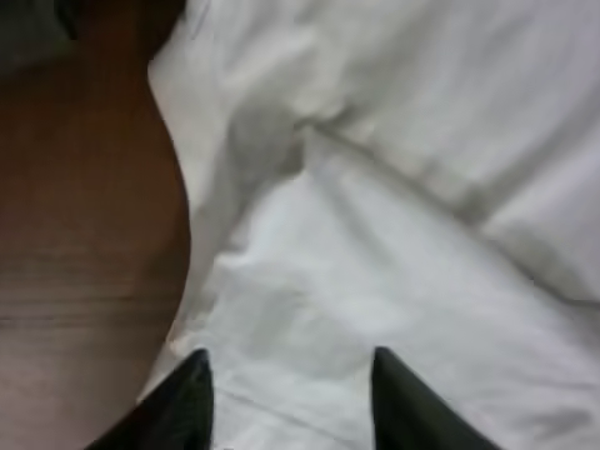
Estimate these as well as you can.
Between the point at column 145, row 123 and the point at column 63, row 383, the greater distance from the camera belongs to the point at column 63, row 383.
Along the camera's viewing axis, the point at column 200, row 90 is 15 cm out.
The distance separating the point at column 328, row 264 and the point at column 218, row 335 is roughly 6 cm.
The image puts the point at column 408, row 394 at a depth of 7 cm.
